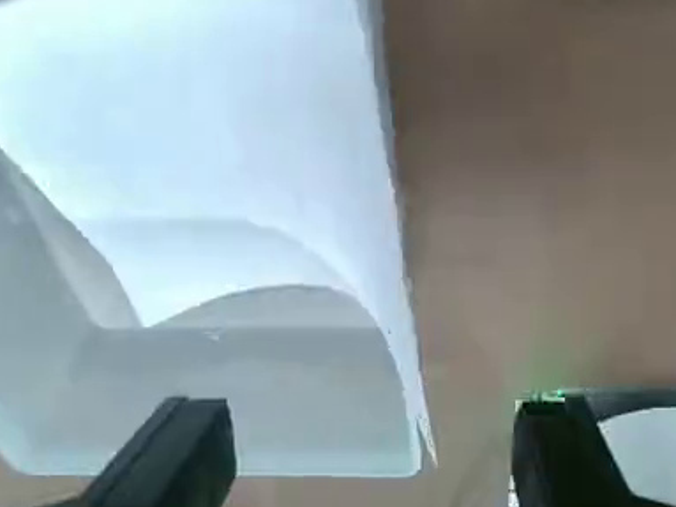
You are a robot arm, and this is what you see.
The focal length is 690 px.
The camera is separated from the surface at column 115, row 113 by 36 cm.
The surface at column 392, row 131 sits 34 cm from the camera.
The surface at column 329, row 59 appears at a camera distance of 32 cm.
